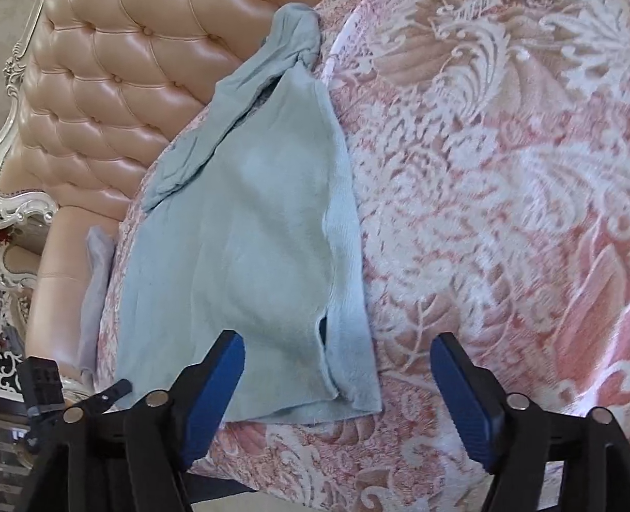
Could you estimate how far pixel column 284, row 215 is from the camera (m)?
The camera is 0.184 m from pixel column 284, row 215.
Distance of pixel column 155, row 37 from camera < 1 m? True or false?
True.
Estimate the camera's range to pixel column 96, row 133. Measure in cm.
I'd say 59.8 cm.
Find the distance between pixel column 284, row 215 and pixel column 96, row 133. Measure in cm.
I'd say 72.0 cm.
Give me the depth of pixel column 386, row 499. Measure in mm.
Roughly 121 mm from the viewpoint.
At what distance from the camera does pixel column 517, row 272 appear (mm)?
The camera is 102 mm from pixel column 517, row 272.
